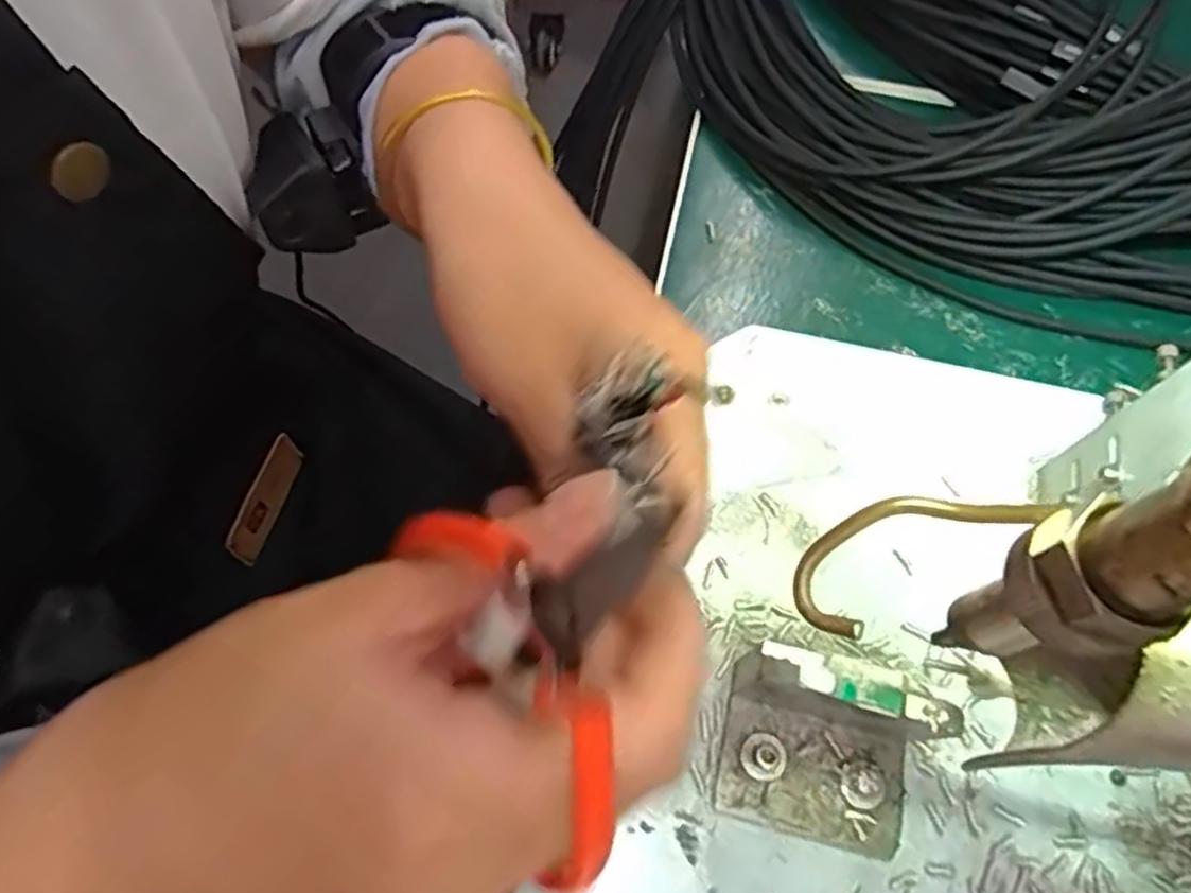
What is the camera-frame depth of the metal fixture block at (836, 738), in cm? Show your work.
Edge pixels: (731, 669), (962, 735)
Real span across the view: about 6.2 cm
Span in the image = sqrt((962 - 731)^2 + (735 - 669)^2) = 240 px
Focal length: about 810 px
Depth = focal length * real span / span in the image = 810 * 6.2 / 240 = 20.9 cm
